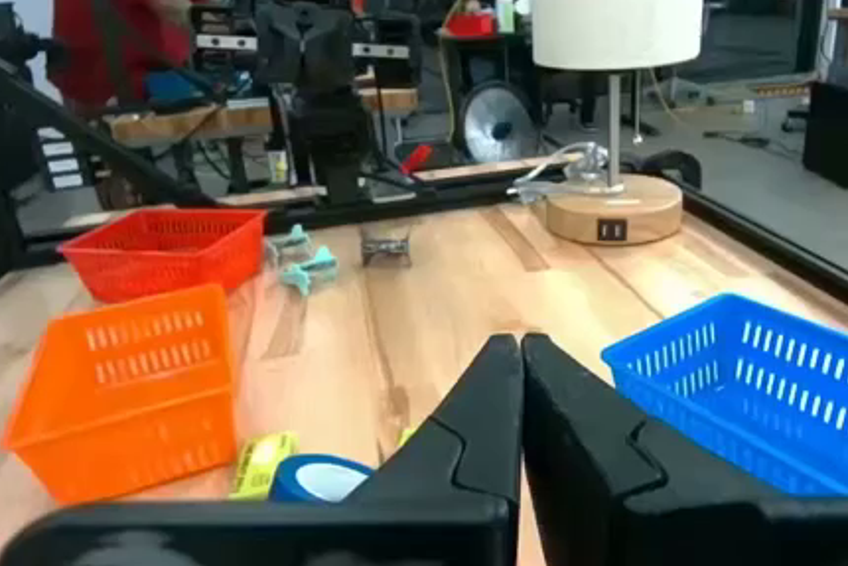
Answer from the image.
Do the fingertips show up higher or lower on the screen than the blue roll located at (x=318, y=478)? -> higher
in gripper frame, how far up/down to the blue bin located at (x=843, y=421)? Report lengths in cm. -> 14.8 centimetres down
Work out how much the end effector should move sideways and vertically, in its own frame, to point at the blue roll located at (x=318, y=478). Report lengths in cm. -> 8.1 centimetres left / 14.0 centimetres down
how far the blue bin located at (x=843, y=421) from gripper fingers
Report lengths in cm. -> 31.7 centimetres
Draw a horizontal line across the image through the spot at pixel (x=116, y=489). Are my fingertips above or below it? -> above
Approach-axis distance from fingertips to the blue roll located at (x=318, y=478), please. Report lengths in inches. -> 5.7 inches
